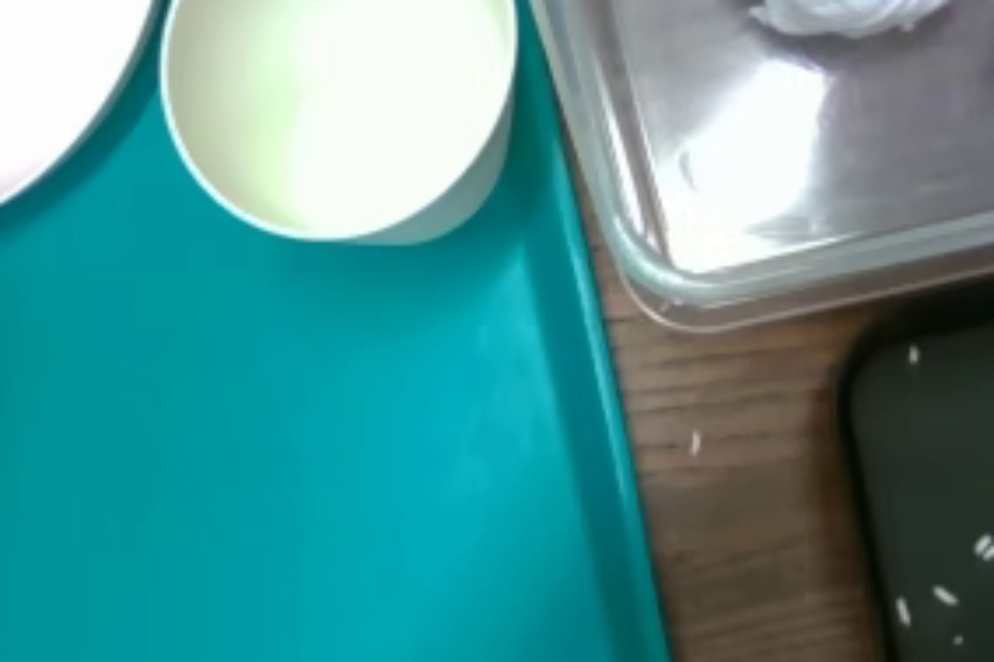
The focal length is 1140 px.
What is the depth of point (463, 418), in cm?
32.1
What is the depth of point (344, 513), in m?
0.333
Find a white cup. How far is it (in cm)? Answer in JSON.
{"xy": [344, 22], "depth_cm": 24.0}
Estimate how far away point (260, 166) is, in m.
0.249
